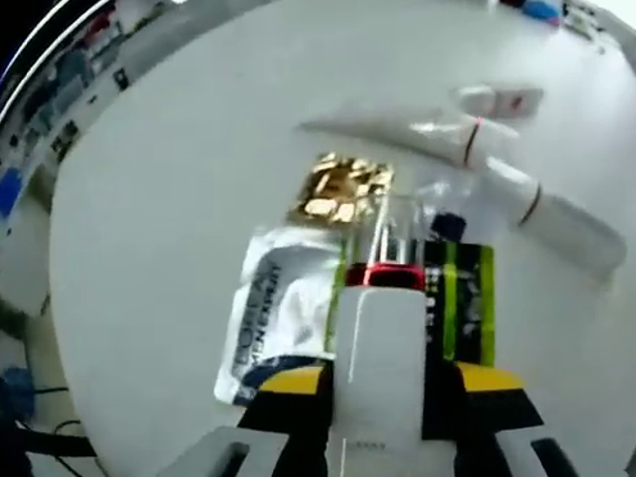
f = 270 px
What's the depth of the gold sachet @ (343, 189) in this frame, in cm? Roughly is fine.
Answer:
19
Judging from the image, how far is the silver sachet @ (272, 308) from the small white bottle @ (499, 99), in cm? Roughly is fine.
Answer:
26
How far into the scene is the spot at (422, 195), counting from the camera, in cm? Roughly is fine.
Answer:
18
The silver sachet @ (272, 308) is how far from the camera, in cm? Roughly is fine.
Answer:
16
Quick one: depth of the spot at (525, 328), in cm? Roughly is fine.
Answer:
12
Tell me the distance from the viewpoint to the small white bottle @ (499, 99). Report lengths in cm. Roughly is fine.
Answer:
19
What's the z-distance of the green-black sachet @ (464, 295) from the camera, in cm? Roughly is fine.
Answer:
13
